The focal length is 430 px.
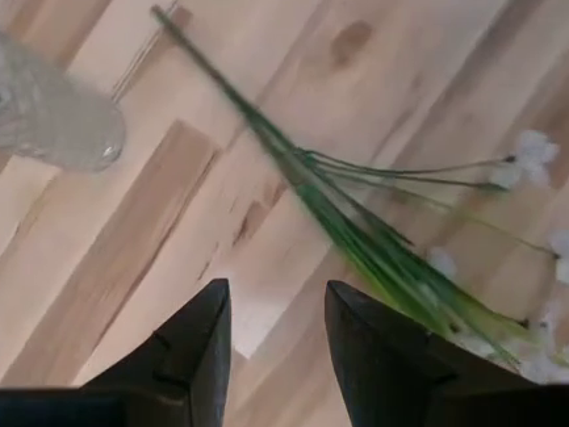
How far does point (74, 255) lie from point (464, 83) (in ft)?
0.905

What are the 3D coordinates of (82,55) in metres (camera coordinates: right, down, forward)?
(-0.142, -0.111, 0.287)

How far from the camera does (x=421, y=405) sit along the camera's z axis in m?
0.062

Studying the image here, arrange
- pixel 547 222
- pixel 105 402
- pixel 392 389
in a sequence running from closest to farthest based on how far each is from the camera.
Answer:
pixel 105 402 < pixel 392 389 < pixel 547 222

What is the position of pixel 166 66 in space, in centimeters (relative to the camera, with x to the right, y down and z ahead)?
(-8.0, -9.9, 28.3)

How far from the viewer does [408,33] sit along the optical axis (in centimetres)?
27.4

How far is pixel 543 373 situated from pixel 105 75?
33.4cm

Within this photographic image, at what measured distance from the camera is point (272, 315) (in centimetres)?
27.1

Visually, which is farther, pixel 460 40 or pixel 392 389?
pixel 460 40

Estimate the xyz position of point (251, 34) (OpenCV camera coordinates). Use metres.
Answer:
(-0.022, -0.117, 0.280)

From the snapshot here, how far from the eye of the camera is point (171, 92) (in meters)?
0.282

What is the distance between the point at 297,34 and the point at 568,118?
169mm

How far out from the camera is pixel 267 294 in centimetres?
27.2

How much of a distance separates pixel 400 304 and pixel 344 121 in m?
0.117

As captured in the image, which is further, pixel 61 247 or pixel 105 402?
pixel 61 247

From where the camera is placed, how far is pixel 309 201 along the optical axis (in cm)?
27.3

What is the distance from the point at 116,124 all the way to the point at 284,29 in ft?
0.413

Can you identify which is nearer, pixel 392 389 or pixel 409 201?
pixel 392 389

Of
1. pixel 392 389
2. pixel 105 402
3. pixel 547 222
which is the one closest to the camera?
pixel 105 402

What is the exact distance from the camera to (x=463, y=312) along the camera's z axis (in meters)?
0.264

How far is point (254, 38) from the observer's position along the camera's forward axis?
280 millimetres

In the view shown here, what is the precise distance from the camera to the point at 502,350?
25.9cm

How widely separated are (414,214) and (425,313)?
5.9cm
